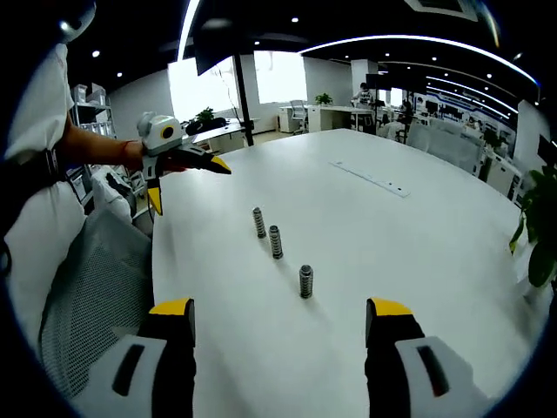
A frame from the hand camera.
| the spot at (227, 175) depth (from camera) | 59 cm |
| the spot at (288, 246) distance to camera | 31 cm |
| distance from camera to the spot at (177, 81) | 291 cm |
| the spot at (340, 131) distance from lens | 106 cm |
